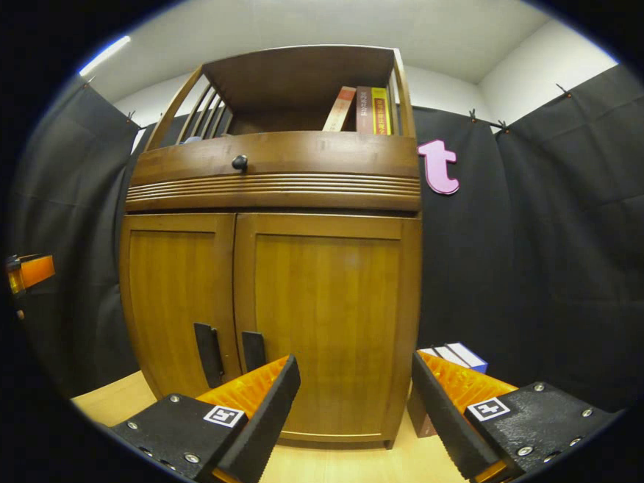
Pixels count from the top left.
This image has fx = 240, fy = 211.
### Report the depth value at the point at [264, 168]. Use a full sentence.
Looking through the camera, the point at [264, 168] is about 365 mm away.

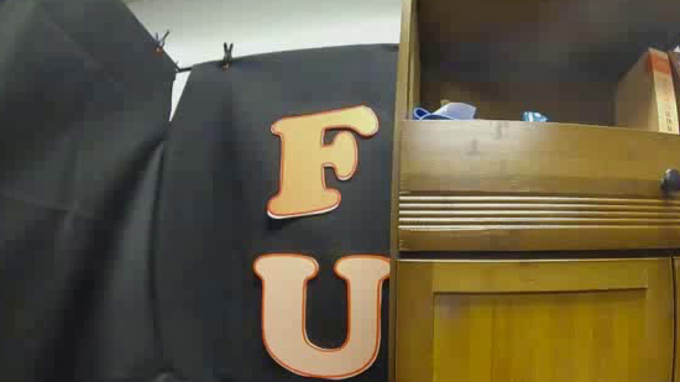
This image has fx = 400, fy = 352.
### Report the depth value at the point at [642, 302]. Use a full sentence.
Looking through the camera, the point at [642, 302] is about 282 mm away.

